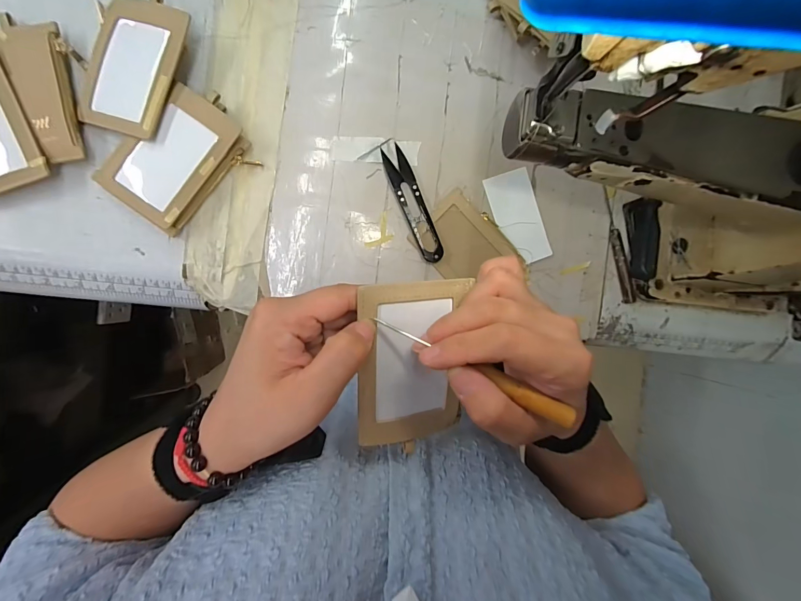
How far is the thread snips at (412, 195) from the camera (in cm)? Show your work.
Opposite edges: (384, 149), (433, 263)
Physical size ≈ 12.5 cm
Apparent size = √((433 − 384)² + (263 − 149)²) = 124 px
Focal length ≈ 360 px
Distance = focal length × physical size ÷ apparent size = 360 × 12.5 ÷ 124 = 36.3 cm
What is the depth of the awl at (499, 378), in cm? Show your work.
Opposite edges: (373, 318), (575, 422)
Physical size ≈ 12.5 cm
Apparent size = √((575 − 373)² + (422 − 318)²) = 227 px
Distance = focal length × physical size ÷ apparent size = 360 × 12.5 ÷ 227 = 19.8 cm
